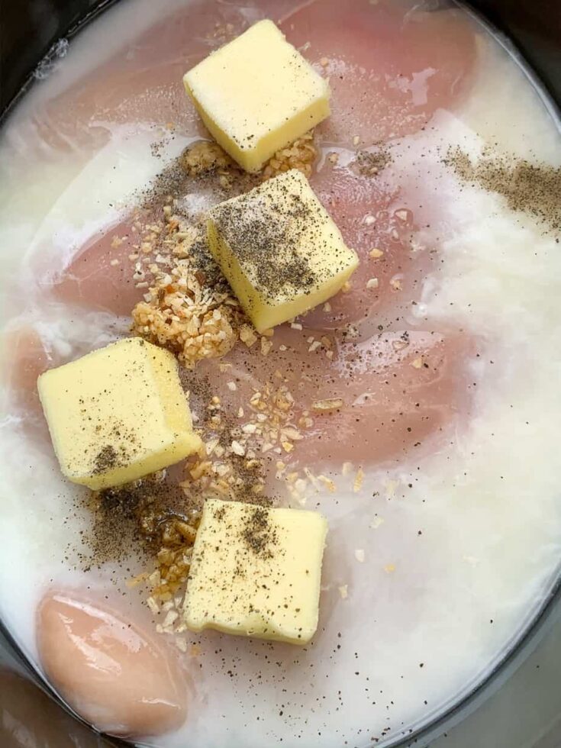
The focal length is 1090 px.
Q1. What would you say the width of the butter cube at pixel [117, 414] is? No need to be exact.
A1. 4 centimeters

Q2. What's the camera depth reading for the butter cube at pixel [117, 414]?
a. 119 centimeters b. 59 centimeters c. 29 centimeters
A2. c

